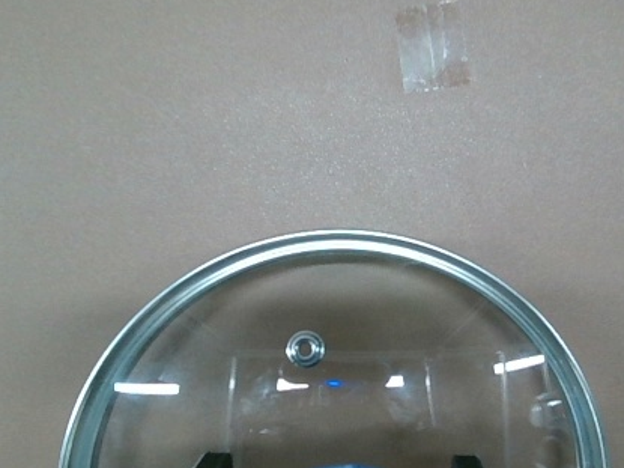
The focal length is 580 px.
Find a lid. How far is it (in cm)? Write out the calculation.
Pixel: (310, 351)
Opposite edges: (82, 391), (589, 397)
Apparent span = √((589 - 82)² + (397 - 391)²) = 507 px
Actual span ≈ 15.7 cm
Depth = focal length × actual span / apparent span = 580 × 15.7 / 507 = 18.0 cm
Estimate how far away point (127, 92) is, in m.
0.201
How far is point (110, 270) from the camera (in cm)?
20.3
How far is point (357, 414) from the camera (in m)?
0.193
